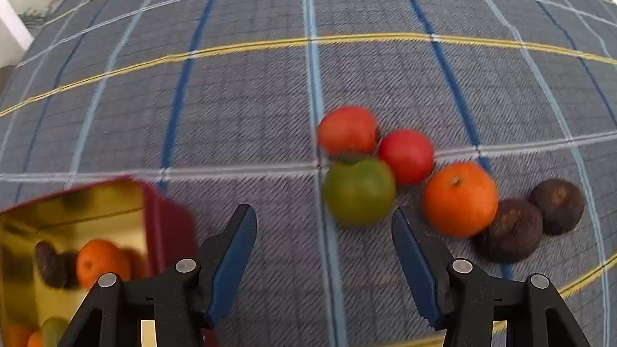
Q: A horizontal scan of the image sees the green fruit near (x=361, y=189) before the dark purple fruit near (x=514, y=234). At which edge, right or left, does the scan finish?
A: right
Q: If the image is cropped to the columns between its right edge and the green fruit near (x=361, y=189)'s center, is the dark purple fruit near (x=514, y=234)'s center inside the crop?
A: yes
